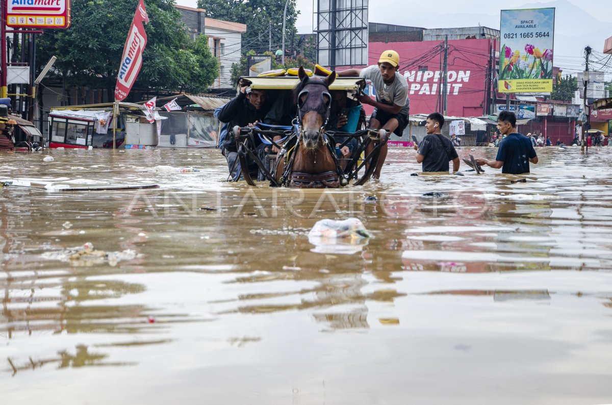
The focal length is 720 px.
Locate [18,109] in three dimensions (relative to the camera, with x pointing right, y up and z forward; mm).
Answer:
(-11828, 3803, 29562)

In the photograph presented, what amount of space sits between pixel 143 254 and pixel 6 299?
3.29 feet

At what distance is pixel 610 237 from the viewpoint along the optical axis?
4.31 meters

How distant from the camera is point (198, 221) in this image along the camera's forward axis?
5.07 m

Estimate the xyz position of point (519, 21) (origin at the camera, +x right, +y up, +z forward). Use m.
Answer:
(14.76, 12.51, 49.66)

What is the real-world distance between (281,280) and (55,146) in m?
31.0

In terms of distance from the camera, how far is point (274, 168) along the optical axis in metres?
8.38

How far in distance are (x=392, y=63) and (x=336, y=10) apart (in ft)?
147

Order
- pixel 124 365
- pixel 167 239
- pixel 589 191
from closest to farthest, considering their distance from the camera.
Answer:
pixel 124 365
pixel 167 239
pixel 589 191

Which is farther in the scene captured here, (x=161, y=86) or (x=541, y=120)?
(x=541, y=120)

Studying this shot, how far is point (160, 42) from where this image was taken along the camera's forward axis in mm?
37688

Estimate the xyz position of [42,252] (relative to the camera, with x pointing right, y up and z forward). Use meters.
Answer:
(-1.35, -0.26, 3.69)

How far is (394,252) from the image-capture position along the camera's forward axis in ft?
12.3

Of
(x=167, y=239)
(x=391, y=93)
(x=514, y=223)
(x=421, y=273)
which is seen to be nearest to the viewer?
(x=421, y=273)

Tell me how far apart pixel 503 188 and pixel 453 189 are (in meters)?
0.62

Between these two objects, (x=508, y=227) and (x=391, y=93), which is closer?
(x=508, y=227)

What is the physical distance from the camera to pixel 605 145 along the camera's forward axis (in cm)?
5541

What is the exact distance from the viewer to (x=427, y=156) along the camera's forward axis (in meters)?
10.9

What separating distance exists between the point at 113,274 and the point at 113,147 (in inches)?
1113

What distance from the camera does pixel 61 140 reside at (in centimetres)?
3206

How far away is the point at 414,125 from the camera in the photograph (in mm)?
46531

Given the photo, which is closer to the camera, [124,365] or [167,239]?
[124,365]

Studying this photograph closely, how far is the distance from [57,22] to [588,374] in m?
26.6
